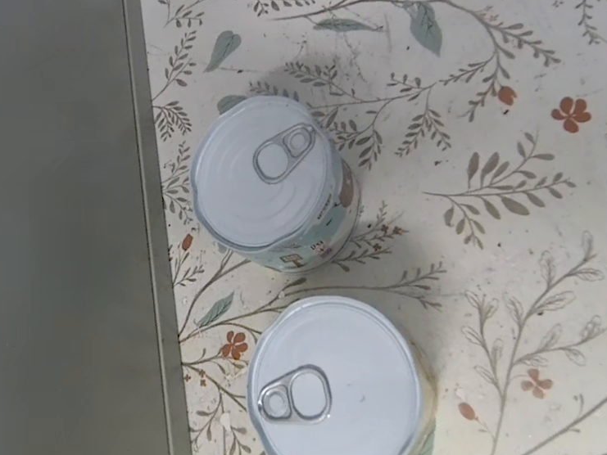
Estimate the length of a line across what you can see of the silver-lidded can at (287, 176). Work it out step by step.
Actual span ≈ 7.2 cm
Edge pixels: (213, 235), (332, 142)
Span in the image = √((332 − 213)² + (235 − 142)²) = 151 px
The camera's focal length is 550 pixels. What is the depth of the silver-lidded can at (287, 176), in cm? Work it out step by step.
Depth = focal length × actual span ÷ span in the image = 550 × 7.2 ÷ 151 = 26.2 cm
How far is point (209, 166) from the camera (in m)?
0.285
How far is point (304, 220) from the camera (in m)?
0.257
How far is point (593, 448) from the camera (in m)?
0.239
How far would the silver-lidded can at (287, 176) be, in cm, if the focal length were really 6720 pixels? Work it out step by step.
Depth = focal length × actual span ÷ span in the image = 6720 × 7.2 ÷ 151 = 320.4 cm
